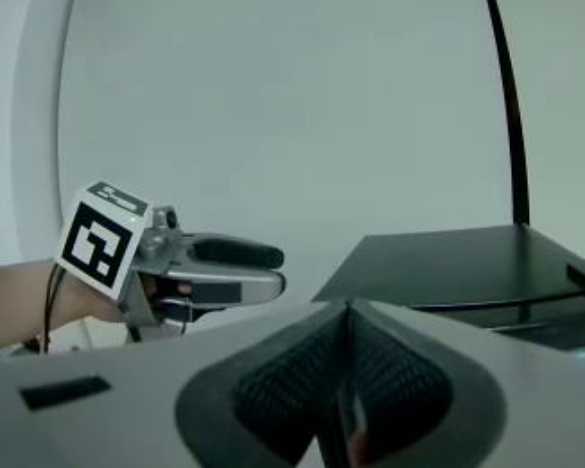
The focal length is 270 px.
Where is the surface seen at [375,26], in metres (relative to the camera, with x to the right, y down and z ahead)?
(0.269, -0.719, 0.731)

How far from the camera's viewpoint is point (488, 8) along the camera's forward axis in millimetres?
658

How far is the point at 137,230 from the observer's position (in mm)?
206

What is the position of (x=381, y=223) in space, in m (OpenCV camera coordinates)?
(0.299, -0.030, 0.891)

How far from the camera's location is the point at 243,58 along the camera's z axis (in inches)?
31.10

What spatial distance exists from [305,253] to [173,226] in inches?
26.48

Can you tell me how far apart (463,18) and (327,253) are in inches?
41.31

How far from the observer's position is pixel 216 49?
2.586 feet

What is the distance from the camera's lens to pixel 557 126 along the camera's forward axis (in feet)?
2.408

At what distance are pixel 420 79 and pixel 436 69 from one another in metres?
0.083

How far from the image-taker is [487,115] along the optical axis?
30.58 inches

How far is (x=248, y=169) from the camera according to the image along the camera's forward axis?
2.861 ft

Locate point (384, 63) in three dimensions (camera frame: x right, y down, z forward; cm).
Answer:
(30.2, -57.7, 76.3)

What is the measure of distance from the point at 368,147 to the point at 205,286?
29.72 inches

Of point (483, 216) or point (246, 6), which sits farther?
point (483, 216)

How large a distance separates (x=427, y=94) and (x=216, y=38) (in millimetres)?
775

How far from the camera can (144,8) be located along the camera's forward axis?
76.4 cm

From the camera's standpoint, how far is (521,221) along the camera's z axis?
86.0cm

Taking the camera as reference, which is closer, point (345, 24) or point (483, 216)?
point (345, 24)

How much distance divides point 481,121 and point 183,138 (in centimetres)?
107.6
